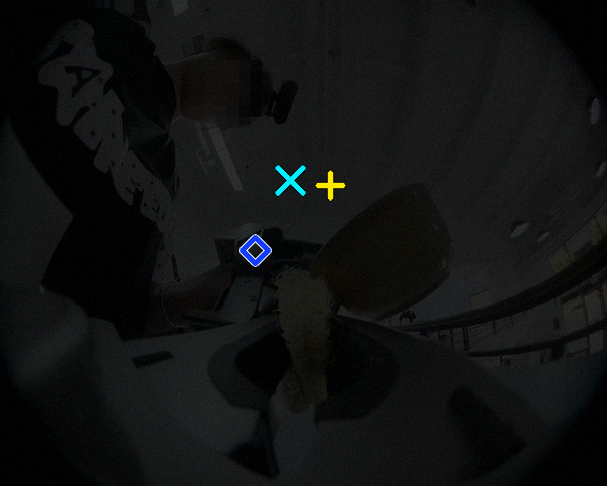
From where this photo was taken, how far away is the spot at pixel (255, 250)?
0.4 feet.
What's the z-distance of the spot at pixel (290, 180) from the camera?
8.7 feet.
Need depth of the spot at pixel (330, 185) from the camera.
8.6 feet.
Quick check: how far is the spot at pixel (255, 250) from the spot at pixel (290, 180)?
9.3 feet.
